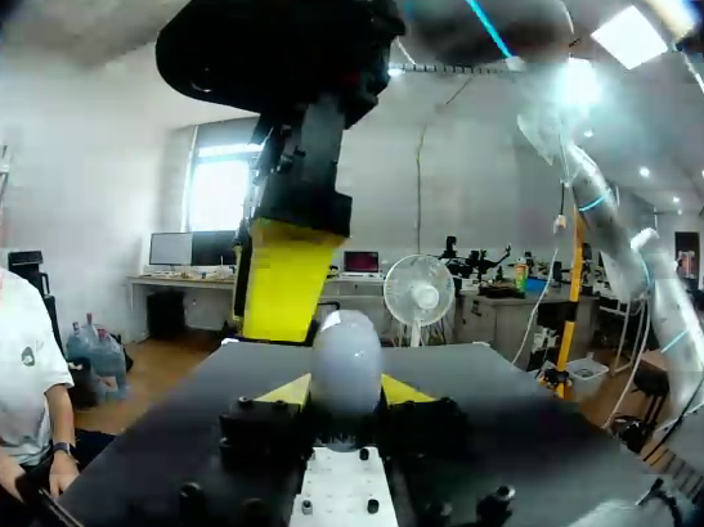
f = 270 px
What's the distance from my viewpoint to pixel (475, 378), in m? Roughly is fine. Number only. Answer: 0.5
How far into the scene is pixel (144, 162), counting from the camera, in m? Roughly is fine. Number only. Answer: 2.2
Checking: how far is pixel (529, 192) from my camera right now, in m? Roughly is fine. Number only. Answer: 2.8
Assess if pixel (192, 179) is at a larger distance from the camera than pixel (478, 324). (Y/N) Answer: Y.
